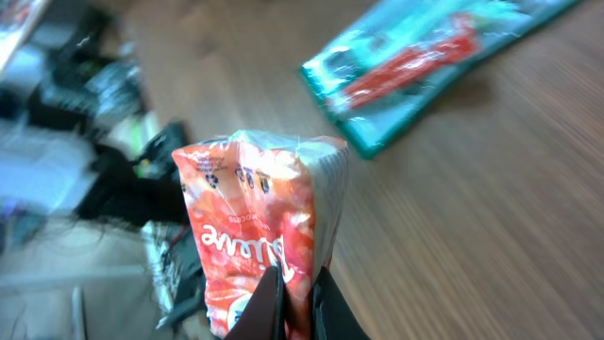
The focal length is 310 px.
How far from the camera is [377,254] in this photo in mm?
301

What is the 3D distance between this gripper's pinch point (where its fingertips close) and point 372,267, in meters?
0.227

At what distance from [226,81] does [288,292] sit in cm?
43.3

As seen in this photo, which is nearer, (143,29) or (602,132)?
(602,132)

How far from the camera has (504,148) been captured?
260 millimetres

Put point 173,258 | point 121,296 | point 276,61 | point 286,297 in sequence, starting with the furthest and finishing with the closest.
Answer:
point 121,296, point 276,61, point 173,258, point 286,297

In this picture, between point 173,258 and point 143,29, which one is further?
point 143,29

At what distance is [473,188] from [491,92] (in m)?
0.089

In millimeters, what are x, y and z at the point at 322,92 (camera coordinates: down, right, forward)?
(-87, 26, 348)

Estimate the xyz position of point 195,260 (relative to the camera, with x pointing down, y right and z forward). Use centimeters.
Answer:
(11.1, -12.6, 37.4)

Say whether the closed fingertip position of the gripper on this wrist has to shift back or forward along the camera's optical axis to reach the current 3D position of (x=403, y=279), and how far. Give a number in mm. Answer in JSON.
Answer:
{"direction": "forward", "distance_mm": 189}

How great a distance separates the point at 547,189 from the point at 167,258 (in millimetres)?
410

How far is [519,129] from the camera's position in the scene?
10.09 inches

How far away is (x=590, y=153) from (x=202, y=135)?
445 mm

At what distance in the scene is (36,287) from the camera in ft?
5.343

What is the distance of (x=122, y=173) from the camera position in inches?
12.15

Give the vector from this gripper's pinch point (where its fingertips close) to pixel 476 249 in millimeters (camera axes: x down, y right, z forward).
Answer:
(34, 150, 163)

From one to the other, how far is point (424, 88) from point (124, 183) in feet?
1.001

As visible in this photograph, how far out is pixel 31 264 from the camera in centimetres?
169.9

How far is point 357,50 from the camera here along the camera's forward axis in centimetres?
31.7

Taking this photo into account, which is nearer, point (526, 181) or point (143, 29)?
point (526, 181)

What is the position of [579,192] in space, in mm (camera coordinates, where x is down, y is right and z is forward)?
(17, 212, 229)

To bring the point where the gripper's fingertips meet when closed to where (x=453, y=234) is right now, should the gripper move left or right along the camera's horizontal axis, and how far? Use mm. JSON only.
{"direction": "right", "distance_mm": 136}

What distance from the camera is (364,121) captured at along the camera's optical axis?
0.320 m

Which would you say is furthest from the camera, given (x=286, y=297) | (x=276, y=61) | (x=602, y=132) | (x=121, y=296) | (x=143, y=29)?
(x=121, y=296)

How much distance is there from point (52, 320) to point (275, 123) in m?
1.832

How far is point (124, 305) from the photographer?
1.291 metres
